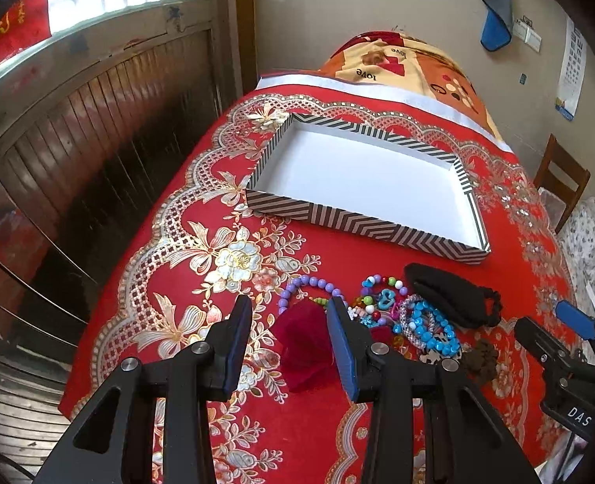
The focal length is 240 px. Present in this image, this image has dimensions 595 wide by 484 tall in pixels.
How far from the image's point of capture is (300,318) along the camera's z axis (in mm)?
196

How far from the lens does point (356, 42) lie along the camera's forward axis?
21.48 inches

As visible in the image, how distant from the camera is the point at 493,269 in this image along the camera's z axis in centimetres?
27.2

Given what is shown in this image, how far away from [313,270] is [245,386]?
13.9 centimetres

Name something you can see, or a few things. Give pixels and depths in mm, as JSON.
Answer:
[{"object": "red bow", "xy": [305, 342], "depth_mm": 191}, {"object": "striped box", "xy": [369, 228], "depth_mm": 272}]

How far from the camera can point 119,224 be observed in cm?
36.1

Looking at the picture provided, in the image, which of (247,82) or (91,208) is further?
(247,82)

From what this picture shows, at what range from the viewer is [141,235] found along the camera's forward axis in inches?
10.77

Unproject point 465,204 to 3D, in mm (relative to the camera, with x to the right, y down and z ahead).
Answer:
(277, -63, 327)

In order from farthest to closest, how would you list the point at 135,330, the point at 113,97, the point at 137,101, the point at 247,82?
1. the point at 247,82
2. the point at 137,101
3. the point at 113,97
4. the point at 135,330

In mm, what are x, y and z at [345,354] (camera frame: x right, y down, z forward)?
(18, 42, 82)

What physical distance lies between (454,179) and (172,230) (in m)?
0.464

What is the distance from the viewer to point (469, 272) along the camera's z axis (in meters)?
0.267

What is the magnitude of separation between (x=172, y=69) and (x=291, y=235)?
1.541ft

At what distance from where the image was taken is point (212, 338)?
0.084 metres

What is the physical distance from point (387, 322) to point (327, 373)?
7.9 centimetres

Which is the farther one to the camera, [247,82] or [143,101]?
[247,82]

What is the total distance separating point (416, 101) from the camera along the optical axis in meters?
0.443
